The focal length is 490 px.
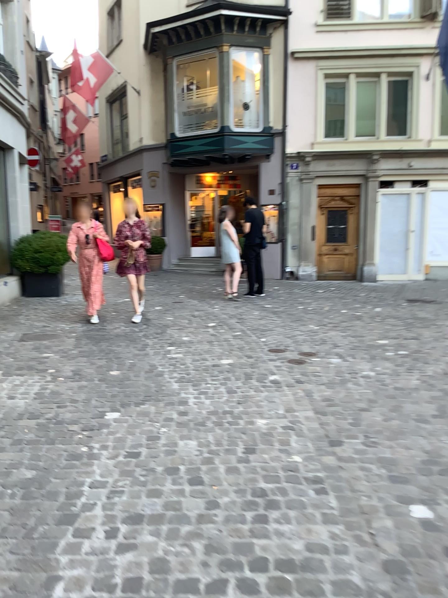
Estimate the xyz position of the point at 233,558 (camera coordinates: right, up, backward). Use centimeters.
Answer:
(4, -105, -196)

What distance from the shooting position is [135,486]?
2.48m

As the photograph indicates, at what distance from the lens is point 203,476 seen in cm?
259

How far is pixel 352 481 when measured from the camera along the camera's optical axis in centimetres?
255

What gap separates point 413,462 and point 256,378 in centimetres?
173

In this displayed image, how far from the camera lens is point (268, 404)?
3.66 meters

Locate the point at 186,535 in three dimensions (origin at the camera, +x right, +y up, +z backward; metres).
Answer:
(-0.15, -1.03, -2.11)

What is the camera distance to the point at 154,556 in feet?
6.47

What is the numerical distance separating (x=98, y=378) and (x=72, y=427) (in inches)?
40.4

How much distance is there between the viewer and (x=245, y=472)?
8.69ft

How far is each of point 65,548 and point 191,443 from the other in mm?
1082

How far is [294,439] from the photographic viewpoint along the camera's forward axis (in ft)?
10.0

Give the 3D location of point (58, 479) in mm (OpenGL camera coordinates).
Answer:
(-846, -957, -2543)

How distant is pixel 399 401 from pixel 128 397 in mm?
2022

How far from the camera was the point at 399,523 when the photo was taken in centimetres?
218

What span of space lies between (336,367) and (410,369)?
25.8 inches

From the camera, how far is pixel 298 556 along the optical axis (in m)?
1.98
